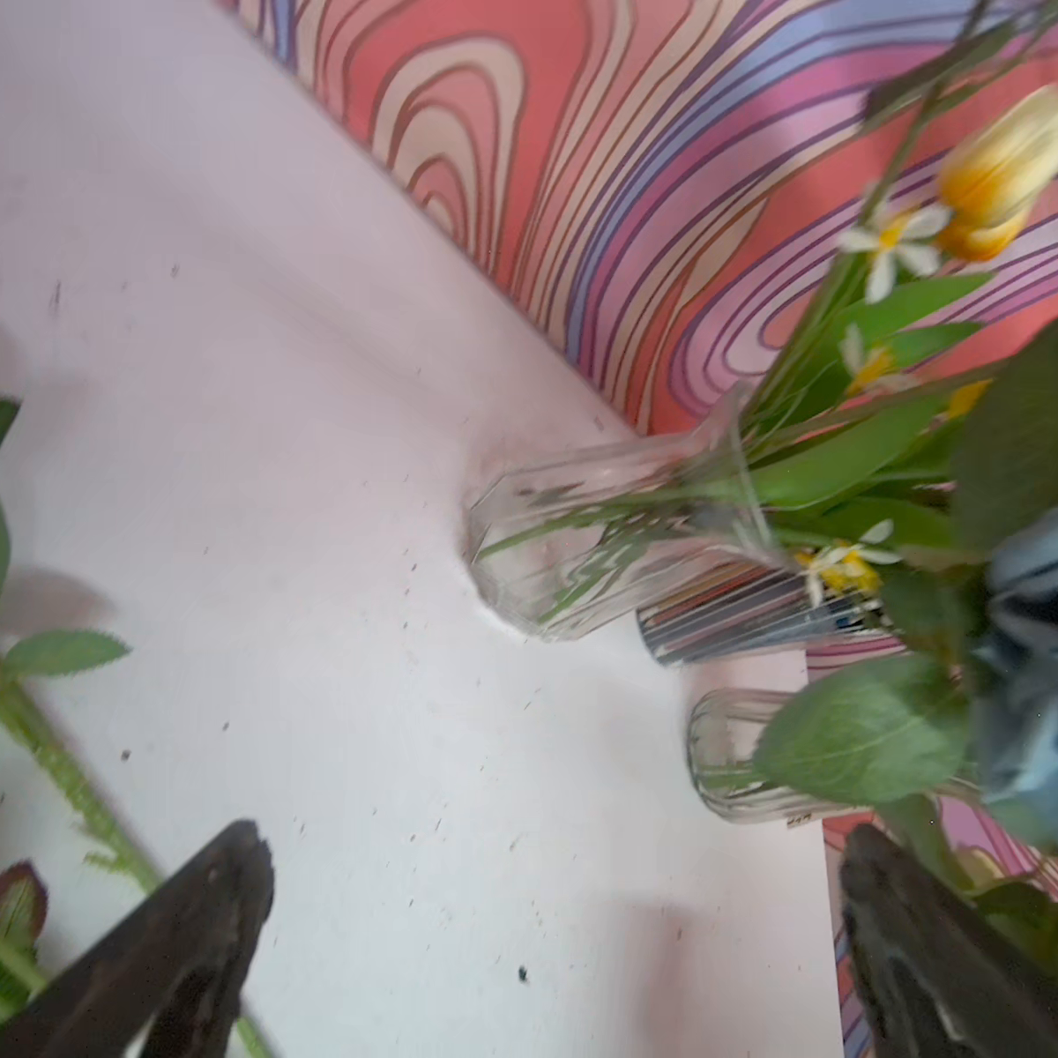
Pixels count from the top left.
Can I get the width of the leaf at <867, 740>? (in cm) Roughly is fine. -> 4
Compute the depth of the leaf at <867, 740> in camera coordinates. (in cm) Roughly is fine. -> 15
